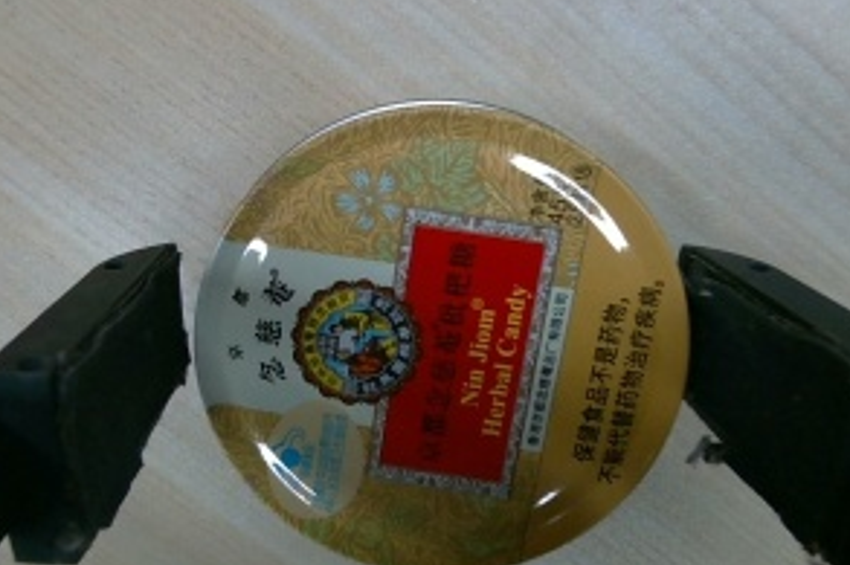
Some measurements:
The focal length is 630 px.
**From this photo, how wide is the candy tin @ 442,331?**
6.4 centimeters

